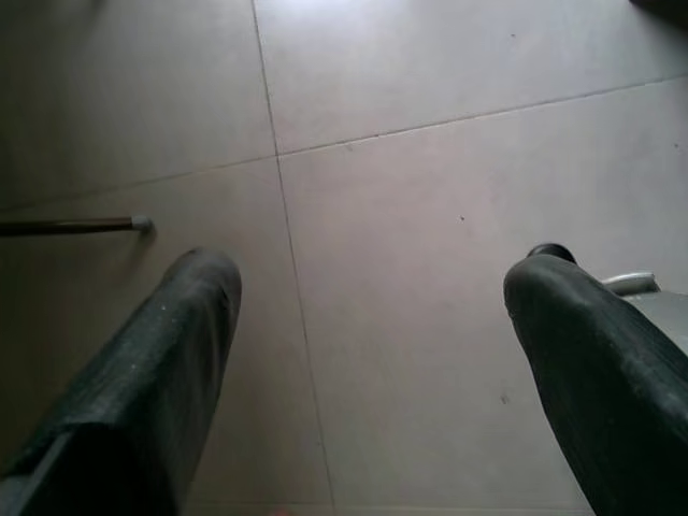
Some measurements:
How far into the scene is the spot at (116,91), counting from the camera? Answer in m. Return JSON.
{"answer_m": 0.807}
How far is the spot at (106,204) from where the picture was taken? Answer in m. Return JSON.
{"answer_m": 0.822}
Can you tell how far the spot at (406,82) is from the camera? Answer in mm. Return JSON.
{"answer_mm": 654}
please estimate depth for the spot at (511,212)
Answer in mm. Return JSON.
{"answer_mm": 643}
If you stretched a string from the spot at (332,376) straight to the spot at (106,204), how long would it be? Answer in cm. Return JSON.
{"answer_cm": 53.3}
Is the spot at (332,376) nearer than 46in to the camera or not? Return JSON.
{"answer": true}
